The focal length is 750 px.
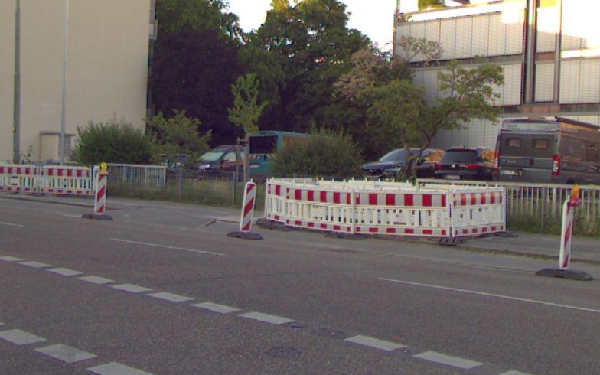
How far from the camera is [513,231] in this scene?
16600mm

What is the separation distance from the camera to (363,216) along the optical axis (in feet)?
55.9

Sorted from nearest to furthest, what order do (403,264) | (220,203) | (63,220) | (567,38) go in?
(403,264), (63,220), (220,203), (567,38)

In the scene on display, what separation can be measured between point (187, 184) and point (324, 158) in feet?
16.9

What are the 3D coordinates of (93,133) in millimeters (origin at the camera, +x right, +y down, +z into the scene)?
(-8729, -2186, 31128)

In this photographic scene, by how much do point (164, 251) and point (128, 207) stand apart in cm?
984

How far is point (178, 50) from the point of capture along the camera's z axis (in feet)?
158

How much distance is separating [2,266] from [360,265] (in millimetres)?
4845

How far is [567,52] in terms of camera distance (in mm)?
55700

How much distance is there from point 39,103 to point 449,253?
3481 centimetres

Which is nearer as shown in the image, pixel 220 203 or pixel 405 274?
pixel 405 274

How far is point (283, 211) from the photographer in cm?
1841

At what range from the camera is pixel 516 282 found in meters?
9.94

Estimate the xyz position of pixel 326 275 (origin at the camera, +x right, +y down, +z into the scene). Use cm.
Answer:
(31, 103, 932)

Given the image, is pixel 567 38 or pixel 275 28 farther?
pixel 275 28

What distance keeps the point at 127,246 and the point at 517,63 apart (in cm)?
5194

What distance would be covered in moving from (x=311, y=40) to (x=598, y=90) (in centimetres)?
2060

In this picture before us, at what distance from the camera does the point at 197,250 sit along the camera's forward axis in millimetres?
11171

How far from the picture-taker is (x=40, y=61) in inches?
1678

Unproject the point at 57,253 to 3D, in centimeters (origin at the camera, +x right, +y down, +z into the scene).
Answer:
(-320, 84, 967)

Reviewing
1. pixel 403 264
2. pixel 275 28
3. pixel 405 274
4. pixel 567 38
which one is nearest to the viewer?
pixel 405 274

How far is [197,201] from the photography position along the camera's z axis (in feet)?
75.1

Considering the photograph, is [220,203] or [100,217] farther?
[220,203]
